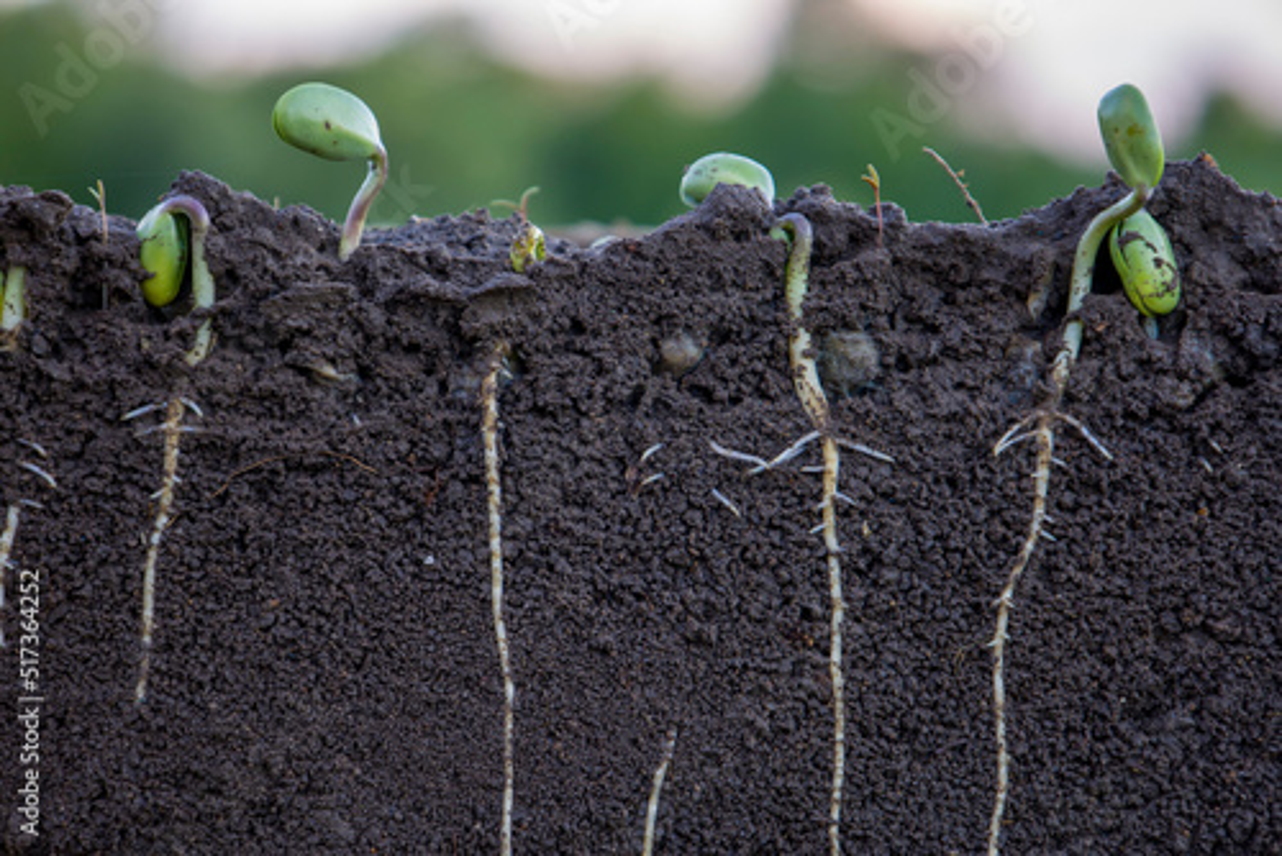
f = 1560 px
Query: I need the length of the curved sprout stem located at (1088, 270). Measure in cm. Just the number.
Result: 2.7
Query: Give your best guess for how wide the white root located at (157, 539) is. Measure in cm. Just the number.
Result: 0.2
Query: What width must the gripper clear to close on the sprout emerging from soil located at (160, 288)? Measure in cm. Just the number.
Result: 1.0
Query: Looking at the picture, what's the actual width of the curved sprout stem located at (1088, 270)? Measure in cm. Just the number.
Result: 0.3
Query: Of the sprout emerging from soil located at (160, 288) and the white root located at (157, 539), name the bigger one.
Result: sprout emerging from soil
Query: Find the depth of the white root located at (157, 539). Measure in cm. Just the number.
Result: 18.2
